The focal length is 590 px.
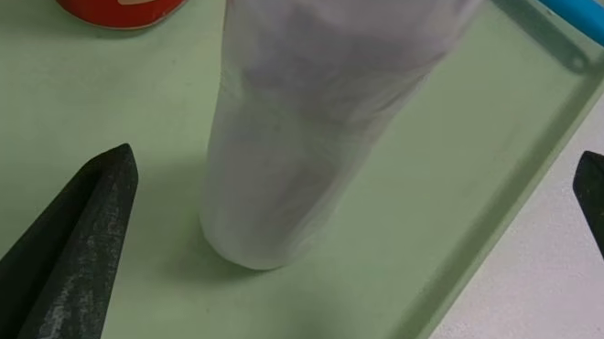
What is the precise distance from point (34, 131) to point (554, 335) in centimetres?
18.4

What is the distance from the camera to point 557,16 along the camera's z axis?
25.7cm

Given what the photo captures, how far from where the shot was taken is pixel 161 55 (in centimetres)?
21.1

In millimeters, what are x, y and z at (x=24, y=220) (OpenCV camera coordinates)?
(-83, 15, 177)

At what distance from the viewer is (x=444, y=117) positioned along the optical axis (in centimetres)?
22.3

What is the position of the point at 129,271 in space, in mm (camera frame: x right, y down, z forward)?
(-52, 31, 177)

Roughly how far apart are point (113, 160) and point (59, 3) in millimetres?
116

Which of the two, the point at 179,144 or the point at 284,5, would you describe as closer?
the point at 284,5

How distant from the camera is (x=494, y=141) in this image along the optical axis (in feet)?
0.729

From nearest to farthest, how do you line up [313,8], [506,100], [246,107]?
[313,8]
[246,107]
[506,100]

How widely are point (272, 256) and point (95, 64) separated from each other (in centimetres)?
9.4

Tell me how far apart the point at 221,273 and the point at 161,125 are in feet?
0.180

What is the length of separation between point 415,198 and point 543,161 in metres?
0.055

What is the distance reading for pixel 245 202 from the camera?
14.1 centimetres

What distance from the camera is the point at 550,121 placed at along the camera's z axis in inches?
9.13

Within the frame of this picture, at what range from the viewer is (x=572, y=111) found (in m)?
0.235

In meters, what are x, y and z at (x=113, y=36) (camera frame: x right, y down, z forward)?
(-0.066, -0.047, 0.211)

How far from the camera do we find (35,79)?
198mm

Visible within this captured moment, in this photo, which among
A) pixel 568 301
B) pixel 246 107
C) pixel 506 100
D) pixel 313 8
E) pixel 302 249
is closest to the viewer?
pixel 313 8

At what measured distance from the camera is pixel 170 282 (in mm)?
177

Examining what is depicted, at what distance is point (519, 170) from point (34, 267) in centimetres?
17.8

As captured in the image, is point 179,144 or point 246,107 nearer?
point 246,107

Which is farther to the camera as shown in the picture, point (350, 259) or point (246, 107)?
point (350, 259)
